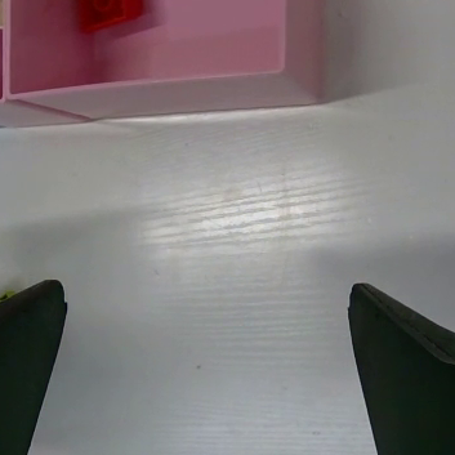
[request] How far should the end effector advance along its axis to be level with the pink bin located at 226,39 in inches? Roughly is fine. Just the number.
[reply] 7
